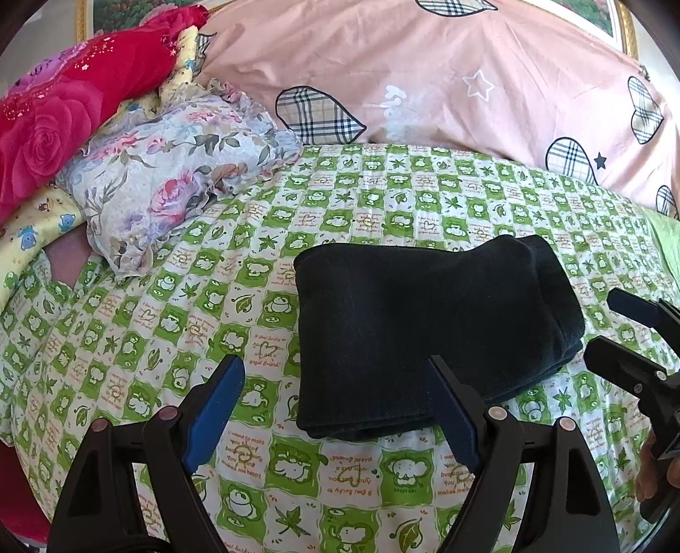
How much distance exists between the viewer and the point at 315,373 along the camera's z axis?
0.151 m

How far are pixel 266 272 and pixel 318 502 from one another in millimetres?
236

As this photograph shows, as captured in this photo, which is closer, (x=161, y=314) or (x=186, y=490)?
(x=186, y=490)

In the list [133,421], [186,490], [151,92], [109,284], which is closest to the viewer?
[186,490]

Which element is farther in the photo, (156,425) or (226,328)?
(226,328)

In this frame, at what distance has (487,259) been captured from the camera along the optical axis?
197 mm

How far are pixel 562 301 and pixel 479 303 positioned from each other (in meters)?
0.080

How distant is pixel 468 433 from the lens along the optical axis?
66mm

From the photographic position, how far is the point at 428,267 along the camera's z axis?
8.11 inches

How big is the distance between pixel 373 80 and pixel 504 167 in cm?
28.2

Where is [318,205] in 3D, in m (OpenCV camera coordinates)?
(-0.029, -0.100, 0.373)

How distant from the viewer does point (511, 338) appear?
16.1cm

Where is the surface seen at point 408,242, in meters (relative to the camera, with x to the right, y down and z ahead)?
(0.085, -0.043, 0.325)

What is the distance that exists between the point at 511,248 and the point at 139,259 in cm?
44.2

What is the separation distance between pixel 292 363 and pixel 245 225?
0.207 m

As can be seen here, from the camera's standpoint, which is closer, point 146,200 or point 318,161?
point 146,200

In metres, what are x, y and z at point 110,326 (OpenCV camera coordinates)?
(-0.275, 0.057, 0.232)

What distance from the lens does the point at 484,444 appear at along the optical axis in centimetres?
6.0

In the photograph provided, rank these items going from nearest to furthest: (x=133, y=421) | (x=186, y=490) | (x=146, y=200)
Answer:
1. (x=186, y=490)
2. (x=133, y=421)
3. (x=146, y=200)

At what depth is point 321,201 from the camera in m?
0.381

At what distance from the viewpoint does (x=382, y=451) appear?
16.1cm

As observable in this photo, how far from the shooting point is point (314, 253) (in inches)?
8.98

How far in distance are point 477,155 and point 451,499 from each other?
50.6 cm
